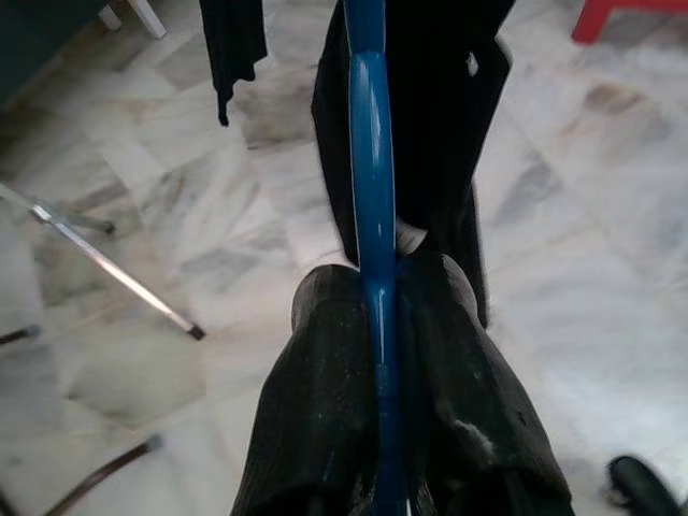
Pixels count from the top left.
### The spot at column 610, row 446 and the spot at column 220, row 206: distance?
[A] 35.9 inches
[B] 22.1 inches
[A] 35.9 inches

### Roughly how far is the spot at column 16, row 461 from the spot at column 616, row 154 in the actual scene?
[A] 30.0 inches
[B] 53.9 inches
[B] 53.9 inches

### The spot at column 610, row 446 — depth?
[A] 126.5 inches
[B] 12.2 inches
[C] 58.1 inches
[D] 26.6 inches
[D] 26.6 inches

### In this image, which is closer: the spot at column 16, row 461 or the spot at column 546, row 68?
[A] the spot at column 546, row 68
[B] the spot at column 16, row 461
[B] the spot at column 16, row 461

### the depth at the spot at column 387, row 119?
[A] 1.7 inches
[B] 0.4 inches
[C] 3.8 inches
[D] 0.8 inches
[C] 3.8 inches

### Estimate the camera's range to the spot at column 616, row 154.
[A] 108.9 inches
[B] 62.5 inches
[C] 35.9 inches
[C] 35.9 inches

